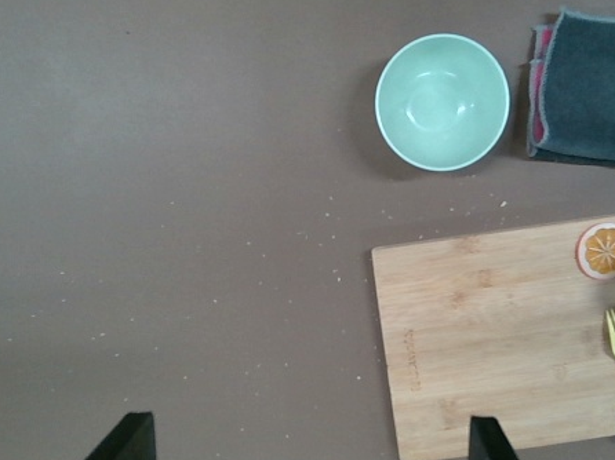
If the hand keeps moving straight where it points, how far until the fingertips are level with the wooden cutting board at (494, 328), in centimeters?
Roughly 37.7cm.
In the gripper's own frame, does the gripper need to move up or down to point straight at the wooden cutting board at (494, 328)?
Move the gripper down.
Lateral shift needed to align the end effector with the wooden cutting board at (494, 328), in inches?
6.3in right, roughly.
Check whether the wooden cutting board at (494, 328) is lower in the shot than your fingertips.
No.
